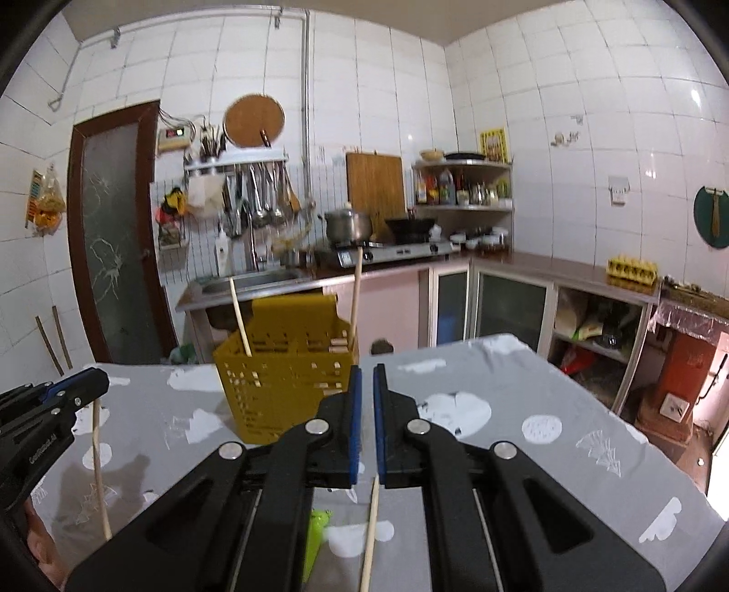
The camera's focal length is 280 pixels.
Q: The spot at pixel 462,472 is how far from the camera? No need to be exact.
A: 6 cm.
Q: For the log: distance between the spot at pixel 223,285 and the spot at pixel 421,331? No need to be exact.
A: 108 cm.
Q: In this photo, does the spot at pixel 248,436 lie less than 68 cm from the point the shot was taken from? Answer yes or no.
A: Yes.
